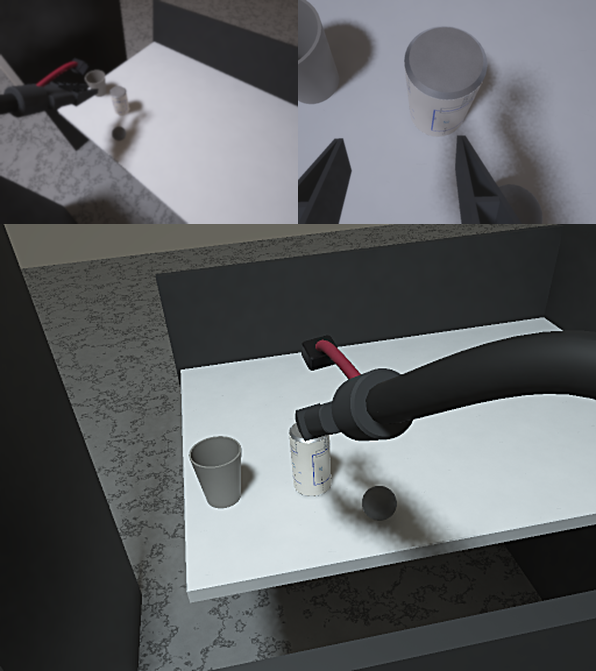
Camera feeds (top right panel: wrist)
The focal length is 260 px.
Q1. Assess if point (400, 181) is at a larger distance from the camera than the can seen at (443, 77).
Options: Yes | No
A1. Yes

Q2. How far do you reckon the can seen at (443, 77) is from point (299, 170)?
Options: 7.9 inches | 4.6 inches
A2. 7.9 inches

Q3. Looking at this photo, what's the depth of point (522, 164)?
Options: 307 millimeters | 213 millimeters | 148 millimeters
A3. 307 millimeters

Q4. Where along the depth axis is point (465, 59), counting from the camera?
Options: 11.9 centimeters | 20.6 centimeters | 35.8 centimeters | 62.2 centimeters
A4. 20.6 centimeters

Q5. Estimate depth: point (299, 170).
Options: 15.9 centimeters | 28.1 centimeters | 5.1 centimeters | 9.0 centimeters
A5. 28.1 centimeters

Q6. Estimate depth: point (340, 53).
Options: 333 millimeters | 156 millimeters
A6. 333 millimeters

